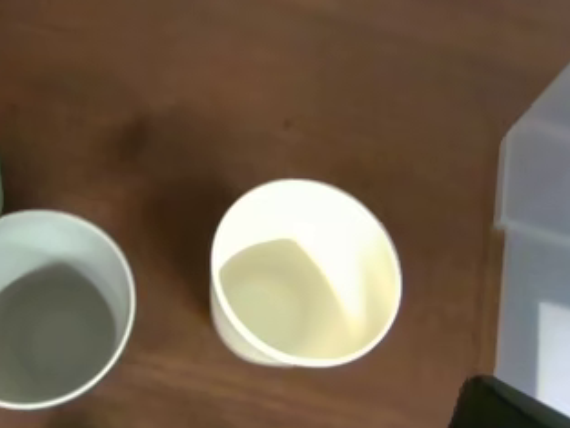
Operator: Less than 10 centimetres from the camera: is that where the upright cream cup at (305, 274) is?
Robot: No.
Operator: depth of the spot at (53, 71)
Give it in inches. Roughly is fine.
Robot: About 14 inches.
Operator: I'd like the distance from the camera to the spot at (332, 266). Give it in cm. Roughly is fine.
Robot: About 30 centimetres.
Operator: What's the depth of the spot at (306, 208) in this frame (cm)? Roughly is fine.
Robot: About 27 centimetres.
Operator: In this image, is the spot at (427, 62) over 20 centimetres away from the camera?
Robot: Yes.
